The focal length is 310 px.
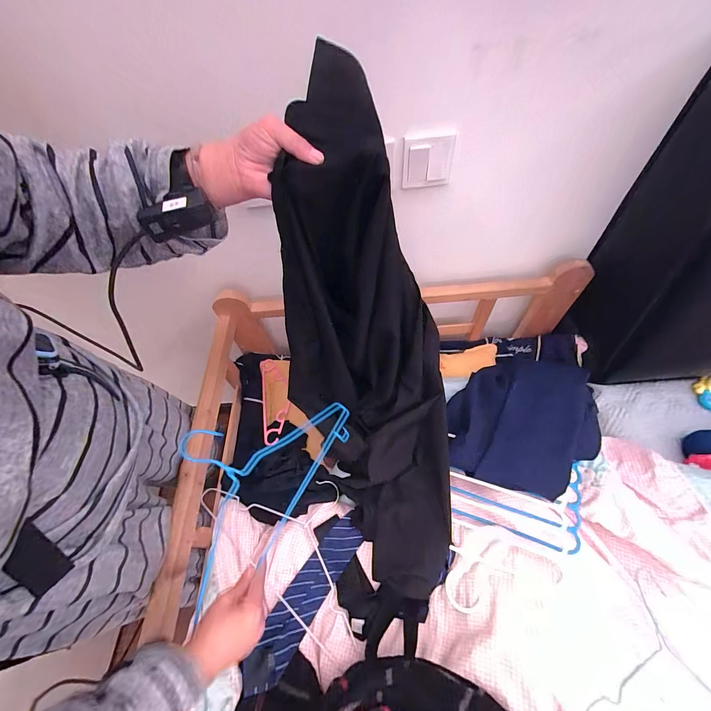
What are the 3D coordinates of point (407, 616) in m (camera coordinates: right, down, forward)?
(0.086, 0.430, 0.512)

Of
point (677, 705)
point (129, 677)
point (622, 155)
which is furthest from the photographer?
point (622, 155)

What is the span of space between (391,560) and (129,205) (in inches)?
25.18

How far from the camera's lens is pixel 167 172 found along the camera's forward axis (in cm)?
30.5

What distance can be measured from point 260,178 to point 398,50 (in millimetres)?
211

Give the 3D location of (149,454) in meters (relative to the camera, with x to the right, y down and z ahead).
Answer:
(-0.326, 0.157, 0.493)

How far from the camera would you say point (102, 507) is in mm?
361

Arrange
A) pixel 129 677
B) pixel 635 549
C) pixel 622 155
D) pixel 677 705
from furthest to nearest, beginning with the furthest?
pixel 622 155 > pixel 635 549 > pixel 677 705 > pixel 129 677

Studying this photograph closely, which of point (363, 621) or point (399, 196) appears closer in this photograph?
point (363, 621)

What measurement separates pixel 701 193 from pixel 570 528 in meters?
0.68

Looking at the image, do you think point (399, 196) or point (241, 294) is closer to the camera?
point (399, 196)

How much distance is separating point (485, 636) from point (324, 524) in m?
0.31

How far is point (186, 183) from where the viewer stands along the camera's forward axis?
32.6 centimetres

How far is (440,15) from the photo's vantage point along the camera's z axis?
0.993 ft

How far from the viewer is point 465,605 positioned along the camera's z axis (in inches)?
18.98

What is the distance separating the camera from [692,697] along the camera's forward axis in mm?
425

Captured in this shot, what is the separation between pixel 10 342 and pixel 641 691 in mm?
792

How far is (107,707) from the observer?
28.8 centimetres

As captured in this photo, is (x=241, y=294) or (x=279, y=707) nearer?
(x=279, y=707)

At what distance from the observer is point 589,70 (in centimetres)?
49.9

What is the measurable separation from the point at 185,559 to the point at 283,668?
0.23 m

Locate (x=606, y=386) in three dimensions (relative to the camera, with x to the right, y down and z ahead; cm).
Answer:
(64.2, 7.9, 79.7)

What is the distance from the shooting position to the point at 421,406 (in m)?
0.62
